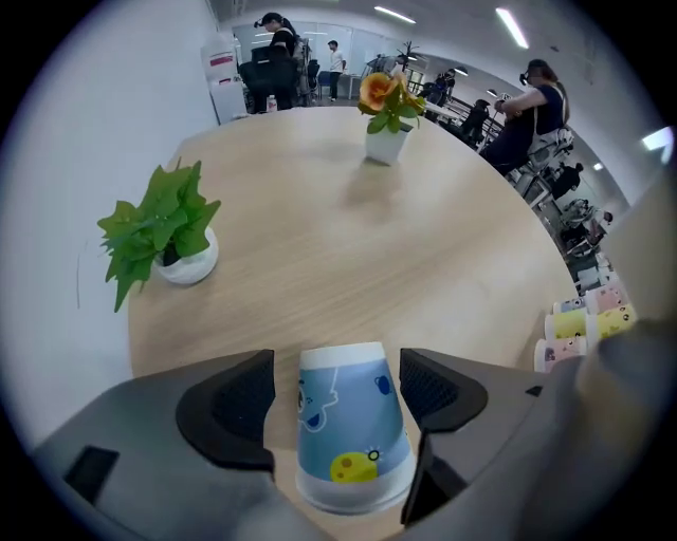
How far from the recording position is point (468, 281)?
0.541 ft

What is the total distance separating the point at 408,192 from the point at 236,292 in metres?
0.264

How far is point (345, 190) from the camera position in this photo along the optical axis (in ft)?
0.677

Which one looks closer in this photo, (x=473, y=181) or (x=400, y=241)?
(x=400, y=241)

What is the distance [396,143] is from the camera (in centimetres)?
20.4

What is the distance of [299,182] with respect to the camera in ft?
0.678

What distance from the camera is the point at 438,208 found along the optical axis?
21.4 cm

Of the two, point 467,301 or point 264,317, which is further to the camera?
point 467,301

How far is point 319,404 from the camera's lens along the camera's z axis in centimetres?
6.5

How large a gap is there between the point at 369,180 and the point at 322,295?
19.1 cm

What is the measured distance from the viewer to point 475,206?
0.781 ft

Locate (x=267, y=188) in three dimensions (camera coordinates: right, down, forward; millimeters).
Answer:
(-101, -115, 197)

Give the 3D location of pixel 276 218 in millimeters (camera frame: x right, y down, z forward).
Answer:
(-74, -62, 176)

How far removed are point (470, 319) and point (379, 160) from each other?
0.283 m

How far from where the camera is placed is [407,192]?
221 millimetres

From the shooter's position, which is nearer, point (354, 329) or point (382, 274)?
point (354, 329)

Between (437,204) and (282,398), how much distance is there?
31.2cm
